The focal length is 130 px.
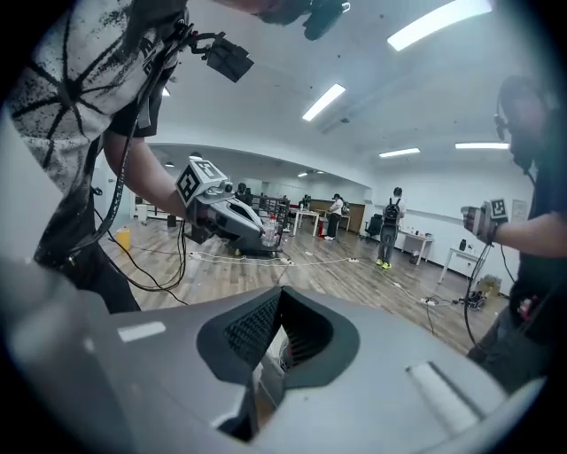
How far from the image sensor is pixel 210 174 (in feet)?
0.805

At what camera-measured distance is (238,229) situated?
0.245m

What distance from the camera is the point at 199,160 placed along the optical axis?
24.2cm

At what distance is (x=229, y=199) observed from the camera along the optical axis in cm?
27.7

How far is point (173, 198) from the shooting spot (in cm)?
23.6

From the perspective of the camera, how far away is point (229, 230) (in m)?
0.244

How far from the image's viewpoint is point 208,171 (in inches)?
9.72
